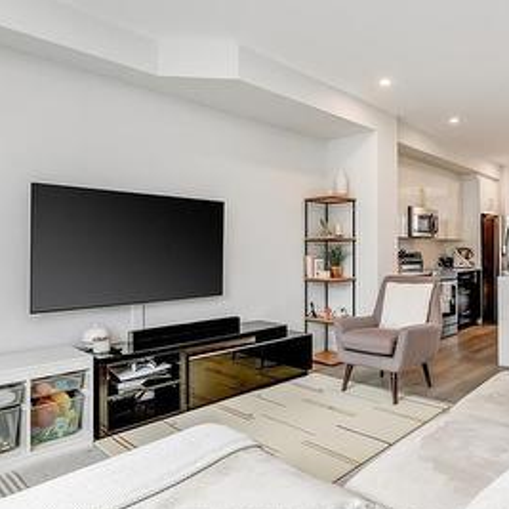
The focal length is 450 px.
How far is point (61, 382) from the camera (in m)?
2.597
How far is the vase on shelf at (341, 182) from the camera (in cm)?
461.3
